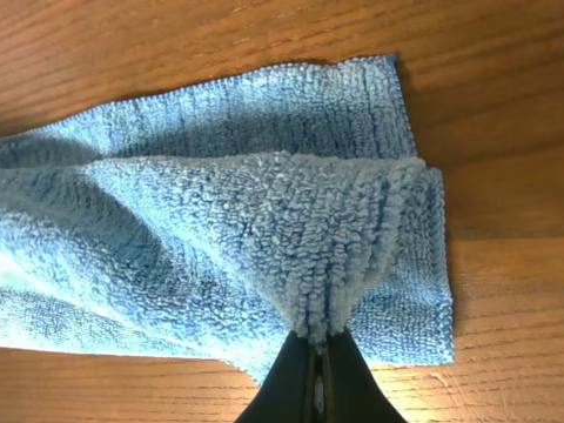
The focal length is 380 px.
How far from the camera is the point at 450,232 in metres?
0.133

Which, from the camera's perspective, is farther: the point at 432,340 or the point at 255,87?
the point at 255,87

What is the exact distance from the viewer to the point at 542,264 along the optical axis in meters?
0.121

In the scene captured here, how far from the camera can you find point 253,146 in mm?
162

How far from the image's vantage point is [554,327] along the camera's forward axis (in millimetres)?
121

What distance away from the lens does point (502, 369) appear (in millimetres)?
128

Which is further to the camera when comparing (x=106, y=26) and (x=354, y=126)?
(x=106, y=26)

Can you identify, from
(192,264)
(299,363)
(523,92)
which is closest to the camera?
(299,363)

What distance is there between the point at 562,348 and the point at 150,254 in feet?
0.506

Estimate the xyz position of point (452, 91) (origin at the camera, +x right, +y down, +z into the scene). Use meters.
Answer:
(0.061, -0.043, 0.130)

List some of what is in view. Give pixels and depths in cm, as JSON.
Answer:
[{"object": "cloth", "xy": [212, 223], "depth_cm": 12.6}]

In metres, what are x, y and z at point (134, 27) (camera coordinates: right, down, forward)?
(-0.069, -0.086, 0.183)

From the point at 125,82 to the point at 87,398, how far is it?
0.533ft

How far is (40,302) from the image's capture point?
20.3cm

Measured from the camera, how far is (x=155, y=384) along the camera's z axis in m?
0.188

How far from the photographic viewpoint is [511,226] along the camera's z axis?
0.125 metres

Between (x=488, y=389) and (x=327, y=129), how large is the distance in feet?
0.369

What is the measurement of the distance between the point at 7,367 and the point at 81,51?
0.181 metres
